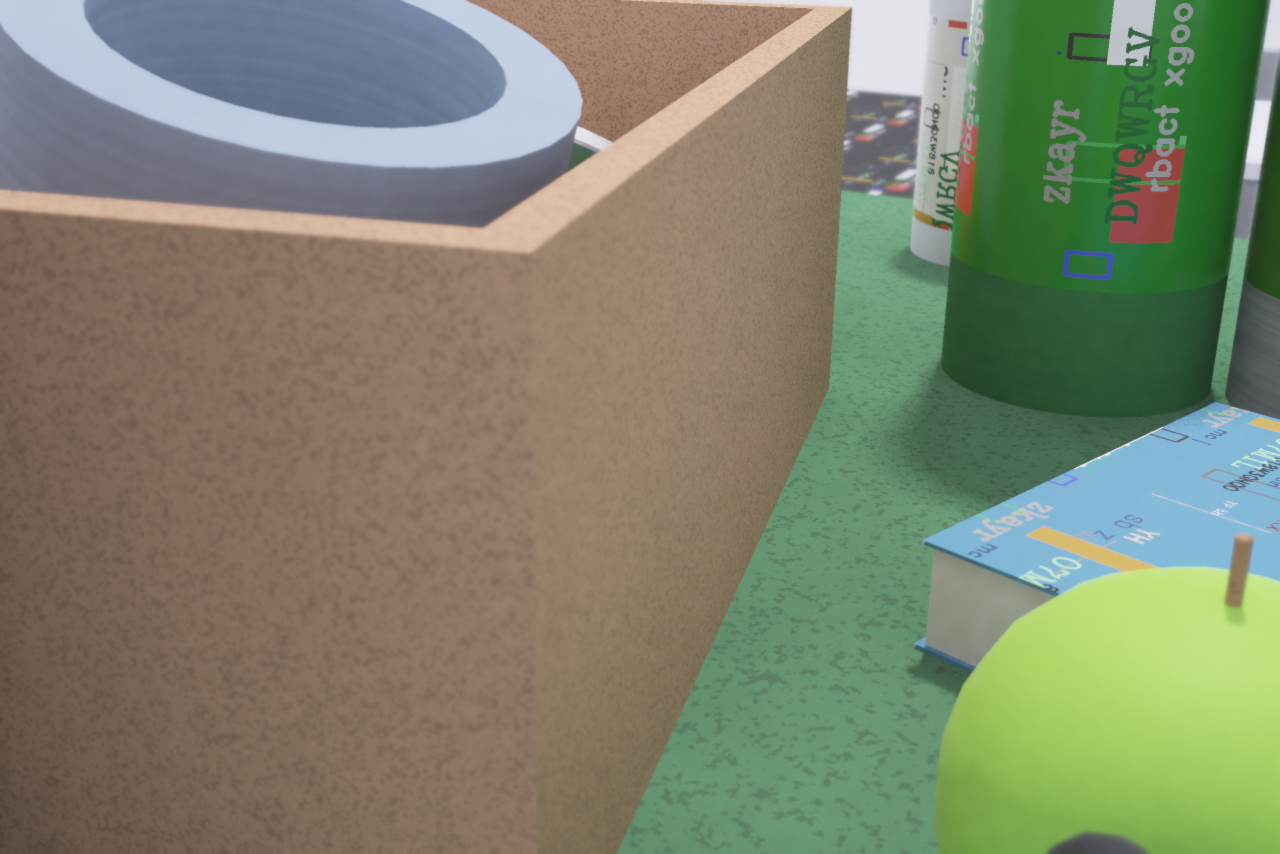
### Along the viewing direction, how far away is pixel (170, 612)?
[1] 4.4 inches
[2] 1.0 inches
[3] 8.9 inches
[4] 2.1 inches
[3]

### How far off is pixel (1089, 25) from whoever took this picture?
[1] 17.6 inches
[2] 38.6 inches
[1]

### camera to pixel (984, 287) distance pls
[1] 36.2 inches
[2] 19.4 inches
[2]

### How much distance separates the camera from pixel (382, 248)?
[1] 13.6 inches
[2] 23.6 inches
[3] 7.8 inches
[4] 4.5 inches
[3]

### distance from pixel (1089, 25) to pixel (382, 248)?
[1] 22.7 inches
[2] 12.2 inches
[2]

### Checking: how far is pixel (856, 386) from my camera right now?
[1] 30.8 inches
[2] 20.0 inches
[2]

